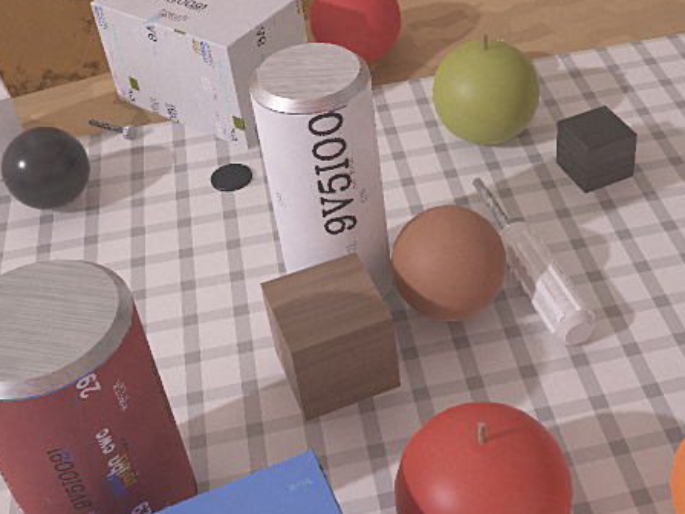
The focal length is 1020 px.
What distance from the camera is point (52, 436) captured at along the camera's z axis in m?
0.361

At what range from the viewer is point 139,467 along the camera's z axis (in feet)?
1.286

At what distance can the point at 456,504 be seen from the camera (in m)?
0.367

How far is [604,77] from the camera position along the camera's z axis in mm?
648

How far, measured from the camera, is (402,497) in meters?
0.386

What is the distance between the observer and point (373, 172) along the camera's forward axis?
46.7cm

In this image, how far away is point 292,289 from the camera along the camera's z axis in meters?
0.470

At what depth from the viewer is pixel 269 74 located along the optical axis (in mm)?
444

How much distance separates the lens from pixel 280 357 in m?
0.492

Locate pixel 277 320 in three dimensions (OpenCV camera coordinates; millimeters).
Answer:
(-28, 28, 457)

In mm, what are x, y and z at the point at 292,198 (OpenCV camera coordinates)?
(-22, -27, 463)
